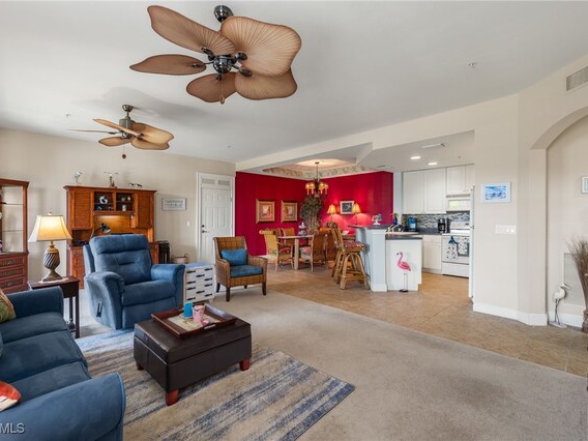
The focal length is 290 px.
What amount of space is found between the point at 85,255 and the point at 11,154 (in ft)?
9.34

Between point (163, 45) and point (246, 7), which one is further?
point (163, 45)

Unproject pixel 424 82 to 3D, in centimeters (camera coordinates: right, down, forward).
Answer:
(139, -147, 311)

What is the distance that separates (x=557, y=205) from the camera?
342cm

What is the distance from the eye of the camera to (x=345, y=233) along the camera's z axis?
26.7 feet

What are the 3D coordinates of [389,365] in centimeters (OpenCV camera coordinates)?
(79, 121, 242)

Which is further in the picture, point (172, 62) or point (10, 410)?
point (172, 62)

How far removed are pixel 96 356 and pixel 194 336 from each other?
115 cm

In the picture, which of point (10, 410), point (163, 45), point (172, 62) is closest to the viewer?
point (10, 410)

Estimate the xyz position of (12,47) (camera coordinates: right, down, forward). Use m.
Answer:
(-2.39, -1.47, 2.36)

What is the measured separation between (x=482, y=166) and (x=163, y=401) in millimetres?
4206

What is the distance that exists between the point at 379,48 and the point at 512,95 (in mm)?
2077

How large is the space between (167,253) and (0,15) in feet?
14.5

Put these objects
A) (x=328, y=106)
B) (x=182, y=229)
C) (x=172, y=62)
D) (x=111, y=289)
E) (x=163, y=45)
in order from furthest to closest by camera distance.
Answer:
(x=182, y=229) → (x=328, y=106) → (x=111, y=289) → (x=163, y=45) → (x=172, y=62)

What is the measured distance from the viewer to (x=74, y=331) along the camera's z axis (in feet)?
9.58

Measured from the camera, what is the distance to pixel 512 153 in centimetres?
348

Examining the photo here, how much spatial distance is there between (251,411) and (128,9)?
2.84m

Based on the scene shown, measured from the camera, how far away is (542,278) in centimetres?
340

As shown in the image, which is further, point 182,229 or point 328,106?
point 182,229

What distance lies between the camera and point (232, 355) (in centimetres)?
218

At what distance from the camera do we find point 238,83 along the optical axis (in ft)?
7.20

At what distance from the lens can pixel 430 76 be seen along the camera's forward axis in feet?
9.77

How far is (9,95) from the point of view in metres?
3.27
